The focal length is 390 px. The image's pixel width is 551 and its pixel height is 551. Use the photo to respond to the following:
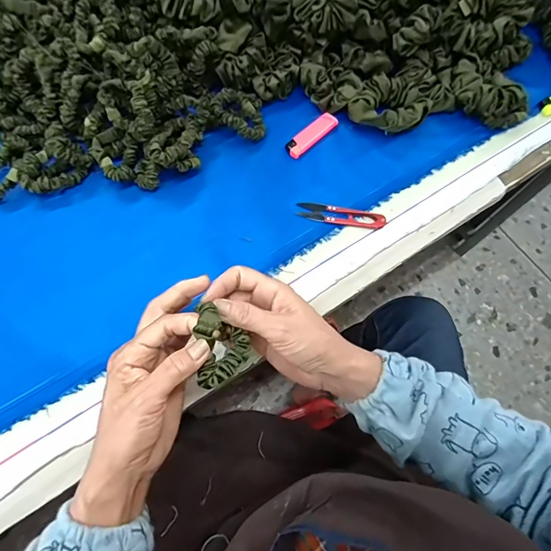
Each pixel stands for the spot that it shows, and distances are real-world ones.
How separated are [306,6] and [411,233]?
30.0 cm

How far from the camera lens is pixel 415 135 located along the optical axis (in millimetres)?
524

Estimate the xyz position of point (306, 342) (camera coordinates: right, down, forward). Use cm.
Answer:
(2.4, 5.0, 29.9)

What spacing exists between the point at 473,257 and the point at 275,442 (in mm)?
1102

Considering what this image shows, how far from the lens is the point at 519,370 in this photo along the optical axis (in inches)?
48.63

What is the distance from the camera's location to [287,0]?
464mm

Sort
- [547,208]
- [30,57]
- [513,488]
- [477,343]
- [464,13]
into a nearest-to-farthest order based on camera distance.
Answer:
1. [513,488]
2. [30,57]
3. [464,13]
4. [477,343]
5. [547,208]

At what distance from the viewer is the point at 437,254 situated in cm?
136.1

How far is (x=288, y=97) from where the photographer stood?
1.715 ft

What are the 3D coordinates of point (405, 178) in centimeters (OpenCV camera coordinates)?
(16.3, -12.3, 48.9)

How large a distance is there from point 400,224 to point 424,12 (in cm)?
27.6

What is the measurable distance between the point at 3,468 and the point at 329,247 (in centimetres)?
36.6

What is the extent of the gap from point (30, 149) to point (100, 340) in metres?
0.244

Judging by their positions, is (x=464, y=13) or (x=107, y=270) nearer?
(x=107, y=270)

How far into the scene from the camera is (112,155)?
17.96 inches

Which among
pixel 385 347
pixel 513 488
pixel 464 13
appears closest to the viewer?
pixel 513 488

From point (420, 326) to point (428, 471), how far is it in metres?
0.323

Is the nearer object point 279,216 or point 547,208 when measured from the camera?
point 279,216

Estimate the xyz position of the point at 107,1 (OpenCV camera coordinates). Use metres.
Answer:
(-0.198, -0.322, 0.444)

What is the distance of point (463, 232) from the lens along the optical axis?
4.234 feet

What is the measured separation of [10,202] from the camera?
0.450 m

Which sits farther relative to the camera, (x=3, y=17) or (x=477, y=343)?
(x=477, y=343)

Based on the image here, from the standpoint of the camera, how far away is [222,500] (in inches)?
19.22
